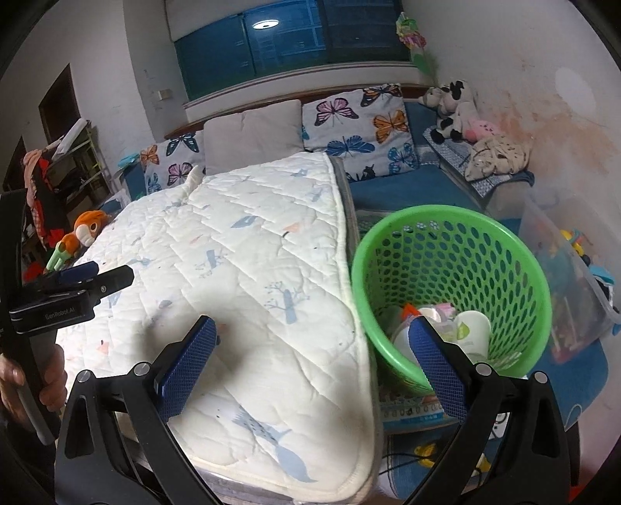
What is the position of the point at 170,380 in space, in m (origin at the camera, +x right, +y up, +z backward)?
(-0.049, -0.045, -0.063)

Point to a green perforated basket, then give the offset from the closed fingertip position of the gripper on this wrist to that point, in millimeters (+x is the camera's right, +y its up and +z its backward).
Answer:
(450, 271), offset (245, -1, -245)

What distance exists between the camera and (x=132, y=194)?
1.446 metres

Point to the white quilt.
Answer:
(241, 271)

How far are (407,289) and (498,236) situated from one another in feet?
0.652

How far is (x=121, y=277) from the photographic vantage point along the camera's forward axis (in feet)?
0.498

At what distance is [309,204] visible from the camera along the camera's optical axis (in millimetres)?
409

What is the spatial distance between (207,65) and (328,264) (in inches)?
92.19

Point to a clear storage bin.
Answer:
(566,279)

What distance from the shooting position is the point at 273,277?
0.944ft

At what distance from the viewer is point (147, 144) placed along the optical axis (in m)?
1.355

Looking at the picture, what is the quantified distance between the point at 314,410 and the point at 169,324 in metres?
0.209

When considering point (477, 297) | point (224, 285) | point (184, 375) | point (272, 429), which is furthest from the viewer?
point (477, 297)

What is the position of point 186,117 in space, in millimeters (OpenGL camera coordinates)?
(-1162, 1237, -1743)

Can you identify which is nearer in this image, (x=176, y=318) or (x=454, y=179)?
(x=176, y=318)

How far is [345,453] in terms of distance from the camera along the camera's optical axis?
0.430 ft

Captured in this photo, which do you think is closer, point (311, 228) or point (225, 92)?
point (311, 228)

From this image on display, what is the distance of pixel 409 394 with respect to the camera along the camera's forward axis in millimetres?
333

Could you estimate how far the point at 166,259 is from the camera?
0.367 metres

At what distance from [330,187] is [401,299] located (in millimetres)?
251
